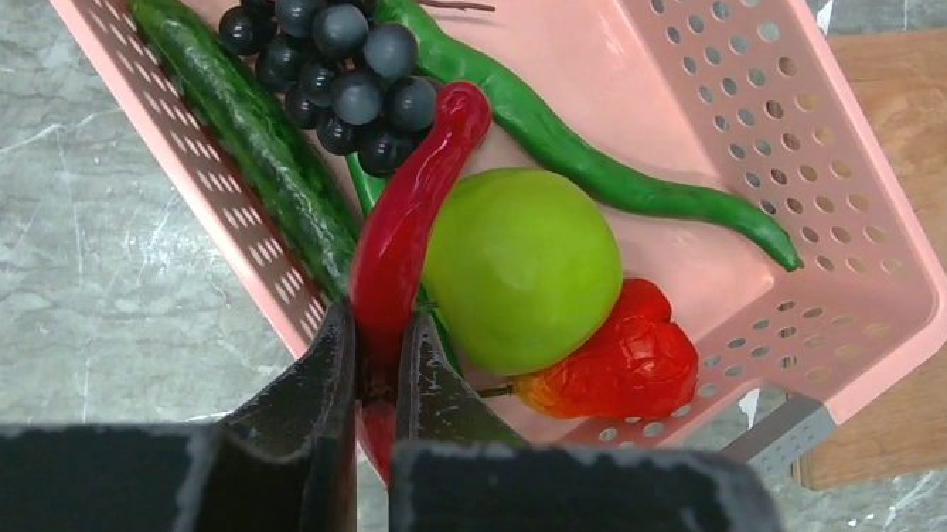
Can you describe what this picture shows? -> A gripper holds a long red chili over a pink basket containing dark grapes, a cucumber, long green peppers, a round green fruit and a wrinkled red pepper.
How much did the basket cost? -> Can't tell from a photo
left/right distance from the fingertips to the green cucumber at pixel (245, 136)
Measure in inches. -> 2.4 inches to the left.
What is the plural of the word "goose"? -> Geese
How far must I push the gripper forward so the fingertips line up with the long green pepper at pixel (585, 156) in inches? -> 4.7 inches.
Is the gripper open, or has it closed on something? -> Closed on something
